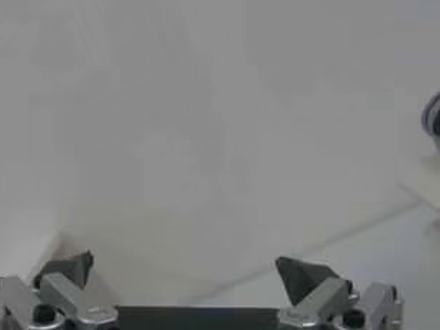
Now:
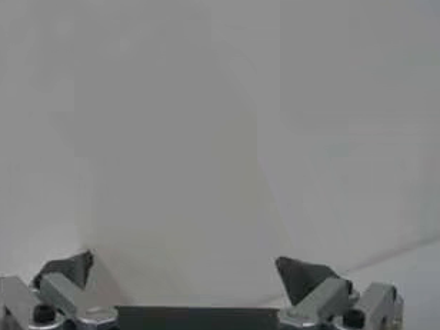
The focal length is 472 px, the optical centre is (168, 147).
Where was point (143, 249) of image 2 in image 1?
[119, 233]
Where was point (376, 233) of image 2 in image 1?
[346, 208]
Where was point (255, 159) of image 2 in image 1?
[226, 139]
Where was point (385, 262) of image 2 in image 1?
[355, 235]
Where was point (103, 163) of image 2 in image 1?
[76, 149]
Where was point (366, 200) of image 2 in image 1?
[335, 176]
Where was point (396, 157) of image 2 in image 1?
[363, 133]
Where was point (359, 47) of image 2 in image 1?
[324, 26]
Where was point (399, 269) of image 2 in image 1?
[368, 242]
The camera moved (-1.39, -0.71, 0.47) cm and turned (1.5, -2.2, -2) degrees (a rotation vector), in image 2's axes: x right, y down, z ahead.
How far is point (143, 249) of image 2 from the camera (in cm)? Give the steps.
Same point in image 1: (119, 233)
Lens distortion: small
Corrected for the turn = (119, 233) rotated by (-1.5, 2.2, 2) degrees = (134, 244)
Parallax in x = 134 − 143 = -9 px, too small to triangulate
Depth by eye ≈ 74.1 cm
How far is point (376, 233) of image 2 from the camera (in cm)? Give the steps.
Same point in image 1: (346, 208)
Lens distortion: small
Corrected for the turn = (346, 208) rotated by (-1.5, 2.2, 2) degrees = (365, 228)
Parallax in x = 365 − 376 = -11 px
Pixels from centre = 365 − 168 = 197 px
Depth = (focal length × move right − pixels from centre × move ahead) ÷ parallax = (472 × (-1.39) − 197 × 0.47) ÷ (-11) = (-656.08 − 92.59) ÷ (-11) = -748.67 ÷ (-11) = 68.1 cm
